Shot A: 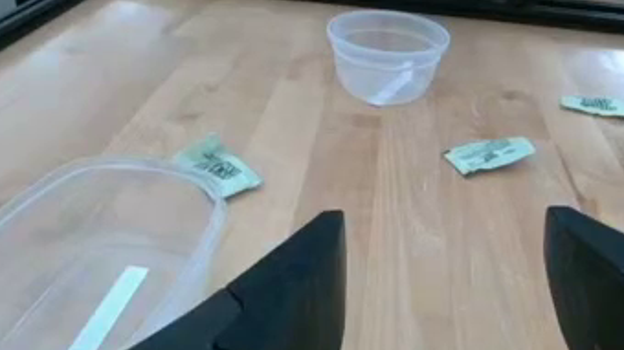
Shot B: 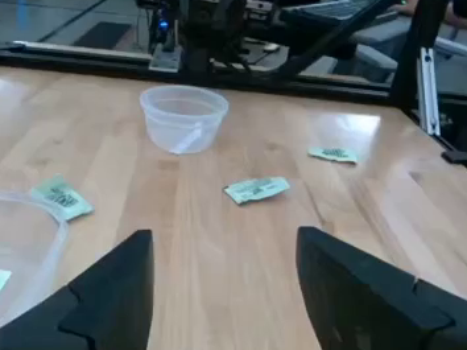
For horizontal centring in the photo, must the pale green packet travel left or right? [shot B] right
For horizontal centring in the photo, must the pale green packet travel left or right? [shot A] right
